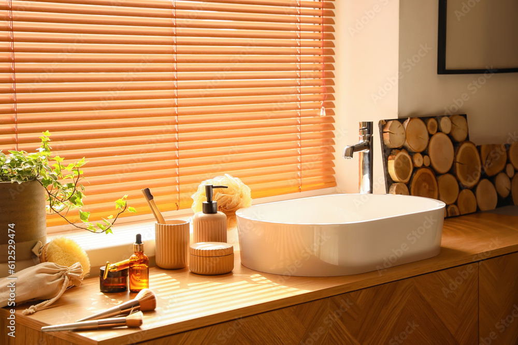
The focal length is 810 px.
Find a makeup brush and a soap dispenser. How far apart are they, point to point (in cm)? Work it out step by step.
Makeup brush: at (98, 324), depth ≈ 127.7 cm
Soap dispenser: at (210, 220), depth ≈ 160.2 cm
Offset across the image ≈ 21.3 cm
Depth offset = 160.2 - 127.7 = 32.5 cm
Total distance = √(offset across the image² + depth offset²) = √(21.3² + 32.5²) = 38.9 cm
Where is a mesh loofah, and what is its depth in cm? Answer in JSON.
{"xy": [224, 194], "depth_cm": 168.5}
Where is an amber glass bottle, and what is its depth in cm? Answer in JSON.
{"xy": [139, 267], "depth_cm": 144.8}
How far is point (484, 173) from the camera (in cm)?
206.9
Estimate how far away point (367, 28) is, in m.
2.04
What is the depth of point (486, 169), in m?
2.07
